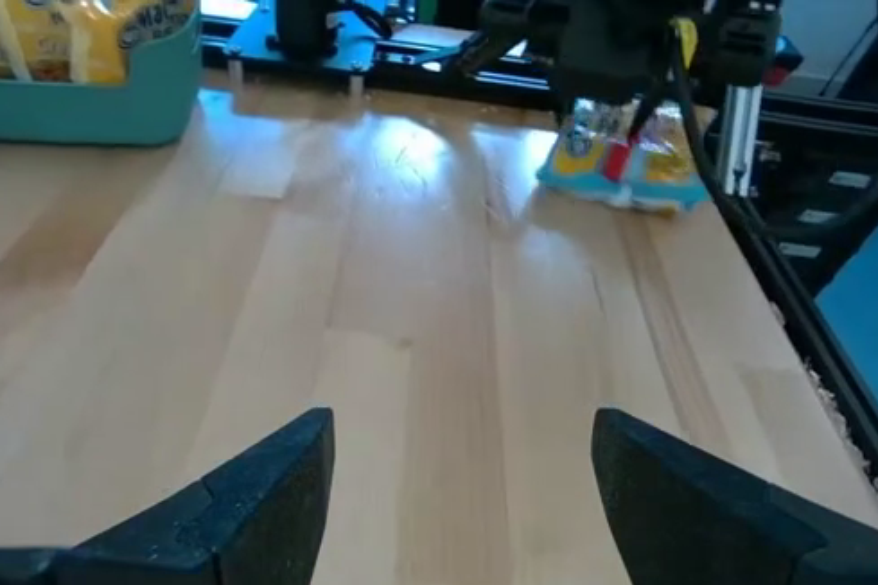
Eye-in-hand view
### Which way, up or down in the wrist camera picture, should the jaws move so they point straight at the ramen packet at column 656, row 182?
up

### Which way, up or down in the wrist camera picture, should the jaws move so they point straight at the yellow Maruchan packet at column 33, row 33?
up

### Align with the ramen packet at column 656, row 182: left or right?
right

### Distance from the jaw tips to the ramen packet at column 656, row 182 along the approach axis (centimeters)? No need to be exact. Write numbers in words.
thirty-four centimetres

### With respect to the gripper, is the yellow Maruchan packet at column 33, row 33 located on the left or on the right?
left

